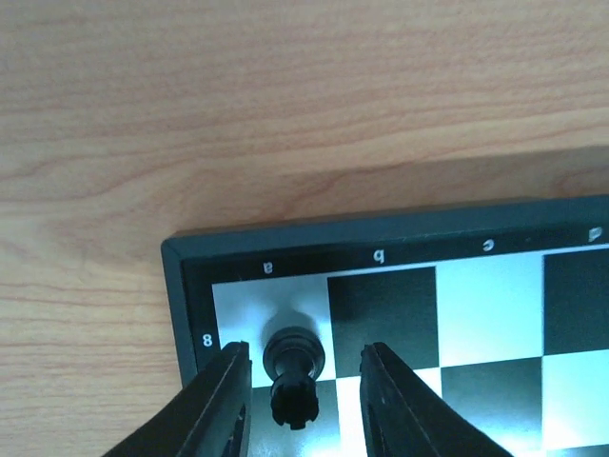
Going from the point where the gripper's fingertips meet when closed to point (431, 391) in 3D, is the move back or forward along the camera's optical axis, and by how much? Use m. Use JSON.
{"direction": "back", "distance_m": 0.029}

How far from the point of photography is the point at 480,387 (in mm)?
112

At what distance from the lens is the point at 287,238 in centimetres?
10.5

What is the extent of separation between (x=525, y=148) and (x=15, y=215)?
16.6 cm

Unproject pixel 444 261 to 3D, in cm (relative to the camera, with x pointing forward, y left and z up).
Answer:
(10.7, -4.1, -0.9)

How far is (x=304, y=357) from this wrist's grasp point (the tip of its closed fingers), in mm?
4

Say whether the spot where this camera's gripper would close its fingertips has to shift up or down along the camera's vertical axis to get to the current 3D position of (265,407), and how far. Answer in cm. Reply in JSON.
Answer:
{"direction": "down", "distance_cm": 1.9}

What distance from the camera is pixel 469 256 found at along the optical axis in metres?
0.107

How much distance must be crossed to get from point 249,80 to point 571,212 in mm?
102

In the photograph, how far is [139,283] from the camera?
0.122 meters

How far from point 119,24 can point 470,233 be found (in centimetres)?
12.1

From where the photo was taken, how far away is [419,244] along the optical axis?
0.347 feet

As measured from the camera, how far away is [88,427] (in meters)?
0.129

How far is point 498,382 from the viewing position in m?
0.112

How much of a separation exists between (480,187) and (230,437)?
0.336 ft

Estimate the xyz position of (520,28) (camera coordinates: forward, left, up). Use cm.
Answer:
(11.4, -6.8, 6.2)

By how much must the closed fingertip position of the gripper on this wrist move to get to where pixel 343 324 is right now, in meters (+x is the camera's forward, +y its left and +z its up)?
(0.014, -0.011, 0.007)

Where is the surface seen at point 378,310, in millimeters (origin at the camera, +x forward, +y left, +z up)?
(108, -22, -24)

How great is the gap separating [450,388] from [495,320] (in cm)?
2.5

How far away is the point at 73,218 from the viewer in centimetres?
11.9

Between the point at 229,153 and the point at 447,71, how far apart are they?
73mm

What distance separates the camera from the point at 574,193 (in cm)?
12.1
